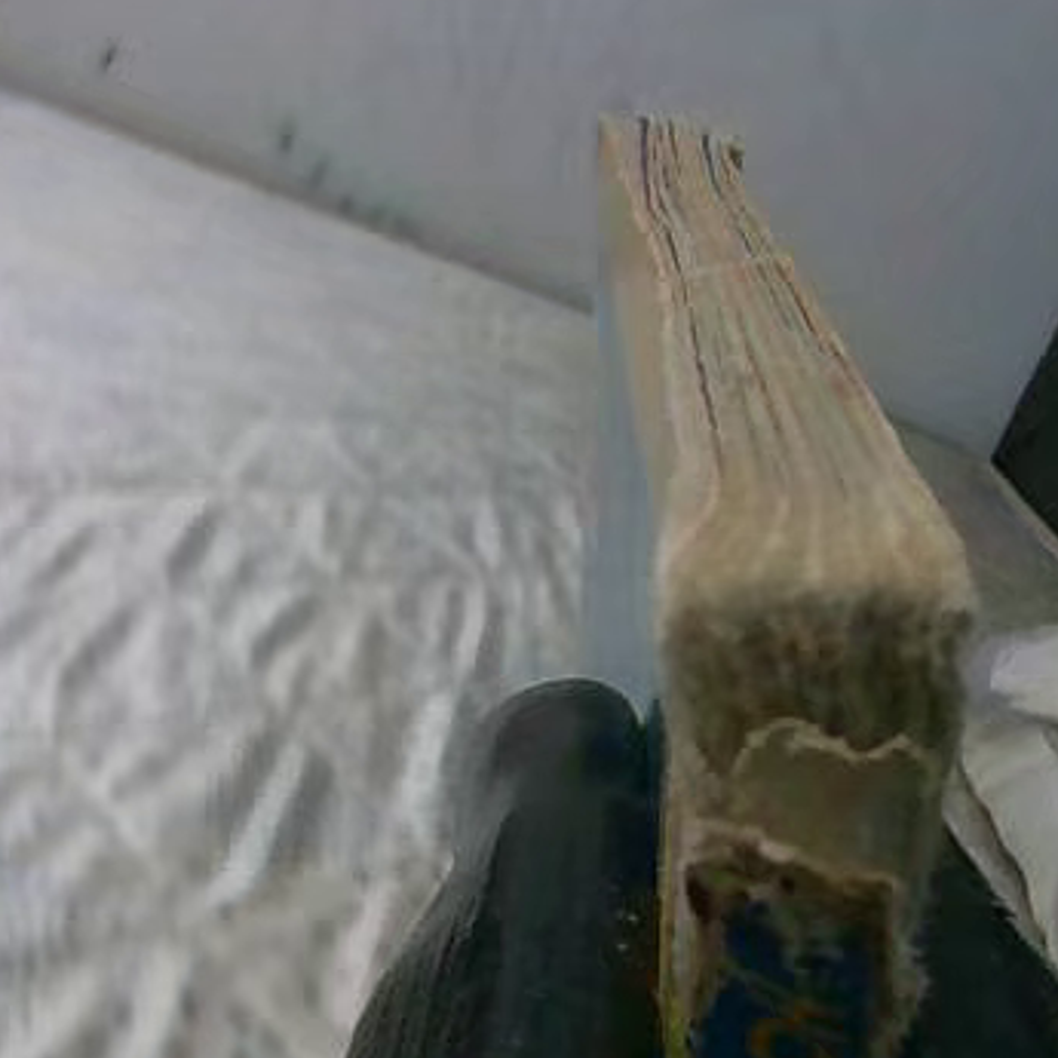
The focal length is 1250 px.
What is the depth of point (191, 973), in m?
0.38
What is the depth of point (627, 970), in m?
0.07
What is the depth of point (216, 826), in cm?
44.1
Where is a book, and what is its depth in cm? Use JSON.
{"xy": [765, 489], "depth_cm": 6.9}
